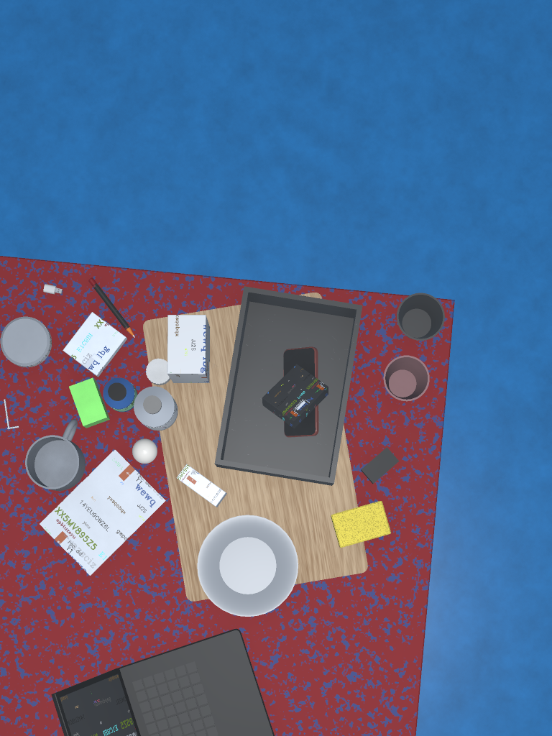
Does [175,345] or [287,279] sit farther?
[287,279]

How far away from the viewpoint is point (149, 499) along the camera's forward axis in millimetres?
3059

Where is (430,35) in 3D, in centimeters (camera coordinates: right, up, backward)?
(35.4, 76.0, -409.2)

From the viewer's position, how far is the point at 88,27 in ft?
13.438

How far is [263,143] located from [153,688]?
1.493 metres

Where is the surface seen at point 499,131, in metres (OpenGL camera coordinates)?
(0.509, 0.537, -4.069)

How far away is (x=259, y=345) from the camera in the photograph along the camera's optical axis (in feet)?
10.140

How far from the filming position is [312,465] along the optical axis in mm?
3070

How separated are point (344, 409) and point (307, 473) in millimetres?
166

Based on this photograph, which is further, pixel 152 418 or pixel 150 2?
pixel 150 2

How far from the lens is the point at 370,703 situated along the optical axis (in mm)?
3034

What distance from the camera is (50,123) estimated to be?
13.368 ft

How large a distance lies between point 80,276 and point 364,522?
0.651 metres

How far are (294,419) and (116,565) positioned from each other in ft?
1.356

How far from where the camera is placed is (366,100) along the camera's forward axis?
4.078 meters

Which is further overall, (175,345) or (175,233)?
(175,233)

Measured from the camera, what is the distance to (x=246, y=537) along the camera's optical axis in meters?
3.057
